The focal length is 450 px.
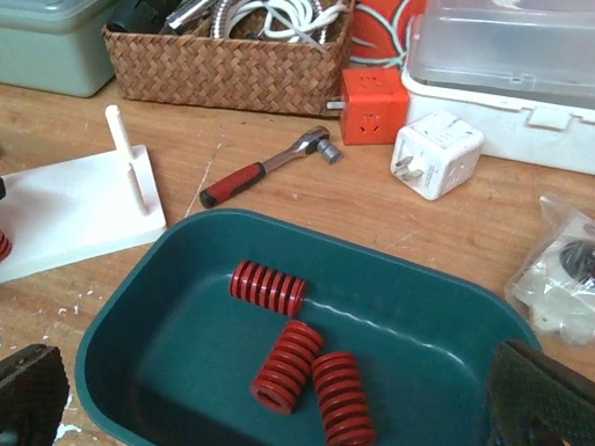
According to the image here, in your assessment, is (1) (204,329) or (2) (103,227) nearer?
(1) (204,329)

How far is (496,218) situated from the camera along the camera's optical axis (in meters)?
0.414

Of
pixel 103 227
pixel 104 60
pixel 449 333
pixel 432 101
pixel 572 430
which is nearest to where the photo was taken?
pixel 572 430

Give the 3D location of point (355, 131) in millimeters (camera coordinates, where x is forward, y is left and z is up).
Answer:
(464, -59, 94)

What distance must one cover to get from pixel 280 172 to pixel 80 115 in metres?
0.254

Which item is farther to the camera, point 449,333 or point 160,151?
point 160,151

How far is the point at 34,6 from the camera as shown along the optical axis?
436 millimetres

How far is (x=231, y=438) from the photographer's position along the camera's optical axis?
0.276 meters

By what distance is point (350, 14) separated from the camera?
0.499m

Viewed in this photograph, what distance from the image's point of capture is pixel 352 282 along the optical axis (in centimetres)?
32.0

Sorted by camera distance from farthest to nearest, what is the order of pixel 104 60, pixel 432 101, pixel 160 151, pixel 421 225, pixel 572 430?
pixel 104 60, pixel 160 151, pixel 432 101, pixel 421 225, pixel 572 430

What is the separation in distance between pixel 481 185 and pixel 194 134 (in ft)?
0.985

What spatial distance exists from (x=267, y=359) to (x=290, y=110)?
28.9 centimetres

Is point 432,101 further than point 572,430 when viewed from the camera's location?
Yes

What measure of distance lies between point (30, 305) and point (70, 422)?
0.342ft

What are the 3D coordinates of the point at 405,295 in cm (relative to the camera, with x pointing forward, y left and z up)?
(30.7, -7.2, -4.9)

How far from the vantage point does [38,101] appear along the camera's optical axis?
1.718 feet

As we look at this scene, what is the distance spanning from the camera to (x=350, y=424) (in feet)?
0.848

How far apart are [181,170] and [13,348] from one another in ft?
0.701

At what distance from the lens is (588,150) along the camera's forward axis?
43.1 cm

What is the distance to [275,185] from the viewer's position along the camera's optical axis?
0.435 meters

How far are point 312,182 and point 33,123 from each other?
1.087ft

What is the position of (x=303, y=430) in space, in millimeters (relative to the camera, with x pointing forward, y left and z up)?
(282, -3, -128)
